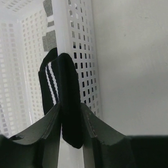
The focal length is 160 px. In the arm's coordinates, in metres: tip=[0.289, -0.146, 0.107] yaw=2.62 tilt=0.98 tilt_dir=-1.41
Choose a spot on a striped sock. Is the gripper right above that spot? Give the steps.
Striped sock: pixel (62, 77)
Spot straight below the gripper: (121, 90)
Offset right in the image ≈ 0.000 m
Offset up in the image ≈ 0.028 m
Image right, in the arm's axes = (cos(yaw), sin(yaw)) = (cos(2.62), sin(2.62)) = (-0.867, 0.498)
Image up, in the arm's axes = (-sin(yaw), cos(yaw)) = (-0.498, -0.867)
Move = offset right × image right + offset up × image up = 0.000 × (-0.867, 0.498) + 0.028 × (-0.498, -0.867) = (-0.014, -0.024) m
New position = tip + move = (0.289, -0.146) + (-0.014, -0.024) = (0.275, -0.170) m
Length of the move = √((-0.014)² + (-0.024)²) = 0.028 m
Lined up (within 0.02 m)? 0.028 ≥ 0.02, so no
